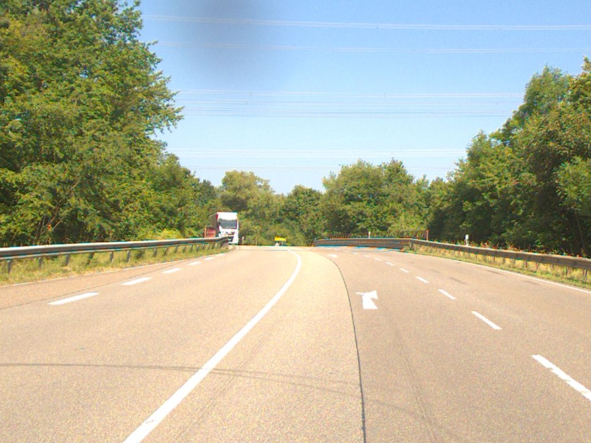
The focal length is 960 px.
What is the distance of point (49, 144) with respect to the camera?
147ft

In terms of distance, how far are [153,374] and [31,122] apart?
36.5 m

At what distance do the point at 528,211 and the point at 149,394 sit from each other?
43959 mm

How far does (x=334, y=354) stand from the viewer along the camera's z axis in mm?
11179

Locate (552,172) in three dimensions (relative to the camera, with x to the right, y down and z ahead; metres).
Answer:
(11.72, -2.13, 42.90)

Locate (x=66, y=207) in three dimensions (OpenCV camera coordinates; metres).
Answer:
(-10.84, -0.65, 47.09)

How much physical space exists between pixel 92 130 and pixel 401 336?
35957 millimetres

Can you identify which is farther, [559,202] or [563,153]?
[559,202]

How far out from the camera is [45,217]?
148ft

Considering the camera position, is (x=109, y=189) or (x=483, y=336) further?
(x=109, y=189)

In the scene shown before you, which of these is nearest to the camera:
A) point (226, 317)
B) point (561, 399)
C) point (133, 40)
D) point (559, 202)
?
point (561, 399)

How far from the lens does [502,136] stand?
69.0 meters

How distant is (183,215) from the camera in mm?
68241

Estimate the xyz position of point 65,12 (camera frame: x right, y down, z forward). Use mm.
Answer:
(-11488, -10032, 49738)

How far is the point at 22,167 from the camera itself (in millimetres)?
46193

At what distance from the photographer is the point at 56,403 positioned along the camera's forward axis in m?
8.23

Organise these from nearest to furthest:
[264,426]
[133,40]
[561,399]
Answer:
1. [264,426]
2. [561,399]
3. [133,40]

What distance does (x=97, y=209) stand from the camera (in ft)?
152

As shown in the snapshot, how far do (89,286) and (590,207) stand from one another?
920 inches

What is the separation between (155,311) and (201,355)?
5.58 meters

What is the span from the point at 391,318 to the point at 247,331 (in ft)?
9.85

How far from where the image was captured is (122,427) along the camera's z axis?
23.8 ft

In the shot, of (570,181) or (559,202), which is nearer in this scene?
(570,181)
